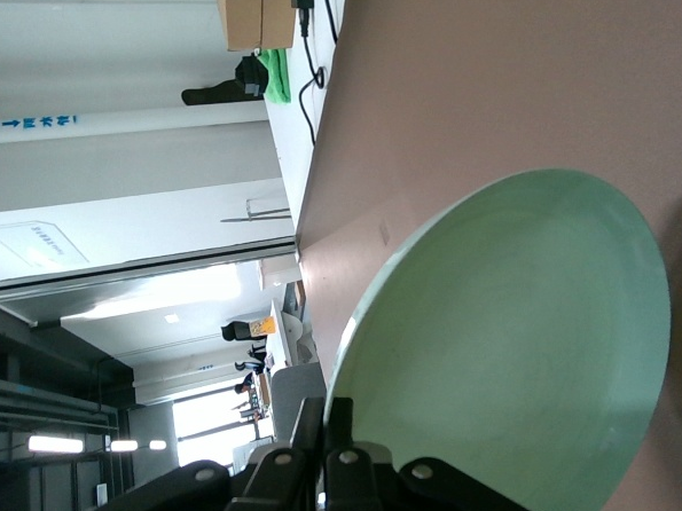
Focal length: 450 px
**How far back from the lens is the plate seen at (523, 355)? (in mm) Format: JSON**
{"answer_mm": 181}

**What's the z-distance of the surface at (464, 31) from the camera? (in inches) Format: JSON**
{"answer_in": 12.6}

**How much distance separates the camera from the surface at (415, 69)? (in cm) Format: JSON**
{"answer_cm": 40.2}

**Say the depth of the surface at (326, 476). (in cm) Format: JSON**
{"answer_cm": 10.9}

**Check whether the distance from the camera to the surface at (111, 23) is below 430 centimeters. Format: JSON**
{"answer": true}

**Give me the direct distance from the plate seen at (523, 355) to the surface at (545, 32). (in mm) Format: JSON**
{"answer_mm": 186}

